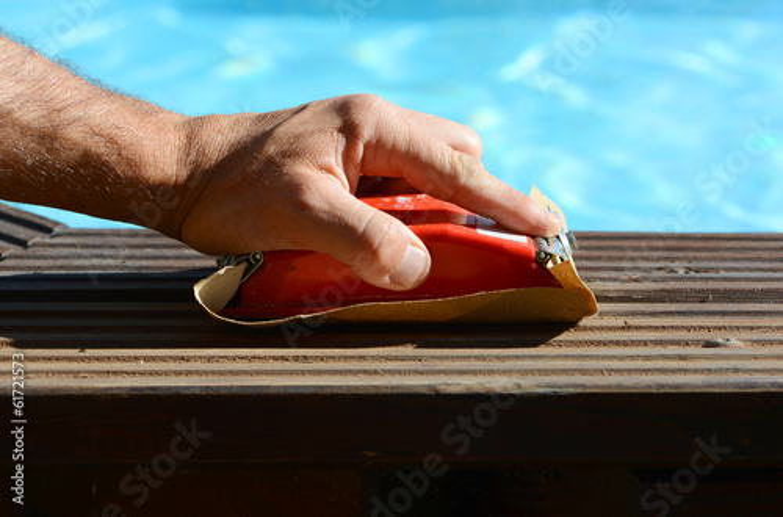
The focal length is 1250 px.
### What is the depth value of the red sanding block (centimetres)?
About 57.9 cm.

### Tell me how far into the scene the point at (235, 165) sits, measured from the camera. Answer in centimetres.
About 59.1 cm.

### Can you estimate how far the point at (542, 326) is from the red sanding block at pixel (448, 276) (centimetres)?
About 4.9 cm.

### Which is nearer to the camera, would you say: the point at (387, 124) or the point at (313, 417)?
The point at (313, 417).

### What distance separates the point at (542, 326) from the camera (centimetres)?
About 58.0 cm.

### Give an estimate of the distance between the point at (235, 165) and the point at (387, 124). Answer in centimetres.
About 7.4 cm.

